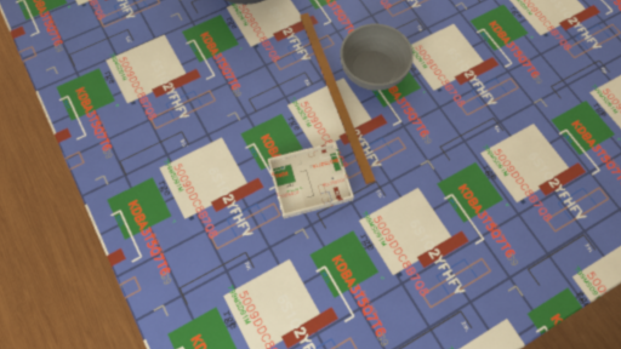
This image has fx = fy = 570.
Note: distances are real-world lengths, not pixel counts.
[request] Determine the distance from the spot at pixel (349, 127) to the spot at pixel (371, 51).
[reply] 12.3 cm
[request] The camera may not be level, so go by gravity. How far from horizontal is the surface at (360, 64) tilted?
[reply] 2°
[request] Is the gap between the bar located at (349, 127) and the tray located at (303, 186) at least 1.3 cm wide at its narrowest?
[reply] Yes
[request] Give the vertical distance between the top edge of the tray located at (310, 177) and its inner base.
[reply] 1.0 cm
